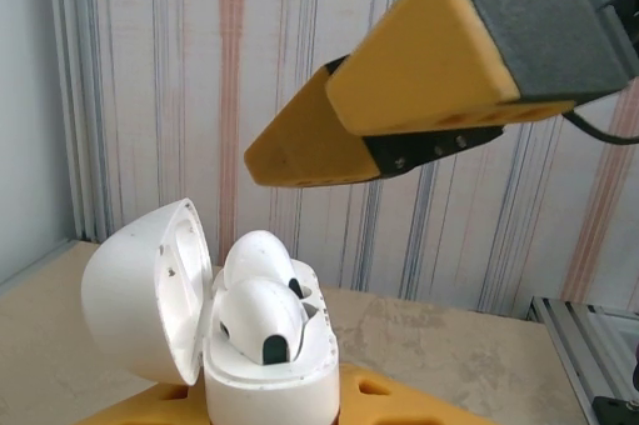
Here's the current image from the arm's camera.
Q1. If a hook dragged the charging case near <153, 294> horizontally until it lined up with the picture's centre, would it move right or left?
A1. right

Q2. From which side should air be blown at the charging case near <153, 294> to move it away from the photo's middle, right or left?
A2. right

